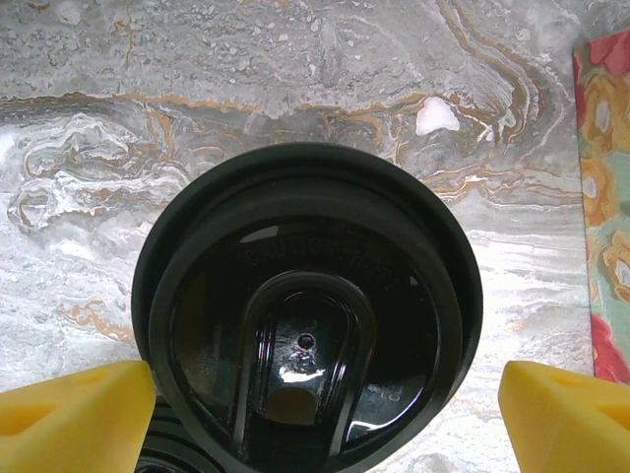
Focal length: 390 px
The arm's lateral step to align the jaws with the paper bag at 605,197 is 13.4 cm right.
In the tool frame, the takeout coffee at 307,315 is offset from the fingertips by 0.4 cm left, 1.4 cm up and 0.8 cm forward.
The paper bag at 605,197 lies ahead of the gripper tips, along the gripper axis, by 10.6 cm.
